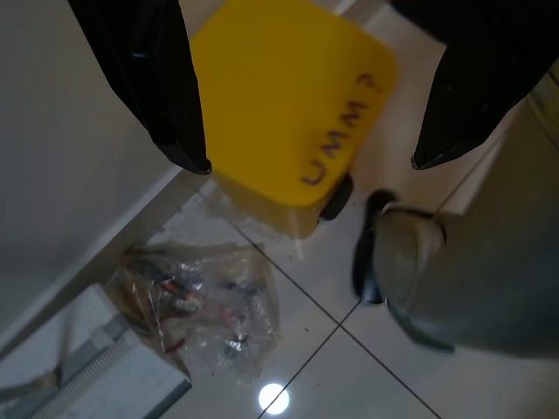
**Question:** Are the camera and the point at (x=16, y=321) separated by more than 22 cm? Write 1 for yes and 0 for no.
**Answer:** 1

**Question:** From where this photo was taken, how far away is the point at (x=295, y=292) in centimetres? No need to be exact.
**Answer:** Estimated at 57 cm.

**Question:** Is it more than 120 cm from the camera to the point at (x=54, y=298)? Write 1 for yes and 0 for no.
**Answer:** 0

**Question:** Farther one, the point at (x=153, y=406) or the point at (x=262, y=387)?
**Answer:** Farther: the point at (x=262, y=387)

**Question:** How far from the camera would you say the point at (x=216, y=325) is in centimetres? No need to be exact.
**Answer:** The depth is 53 cm.

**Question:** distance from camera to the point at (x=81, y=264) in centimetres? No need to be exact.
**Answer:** 51 cm, roughly.

